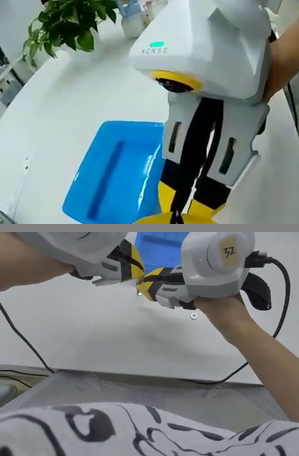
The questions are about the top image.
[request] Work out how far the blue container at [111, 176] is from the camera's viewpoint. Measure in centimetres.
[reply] 29.7 cm.
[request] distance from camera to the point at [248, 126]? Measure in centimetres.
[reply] 11.4 cm.
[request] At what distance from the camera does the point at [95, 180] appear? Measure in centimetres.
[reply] 27.5 cm.
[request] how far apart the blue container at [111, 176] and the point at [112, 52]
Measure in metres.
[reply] 0.518 m.
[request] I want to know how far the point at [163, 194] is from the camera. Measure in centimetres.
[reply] 15.9 cm.
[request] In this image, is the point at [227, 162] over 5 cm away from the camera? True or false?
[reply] True.
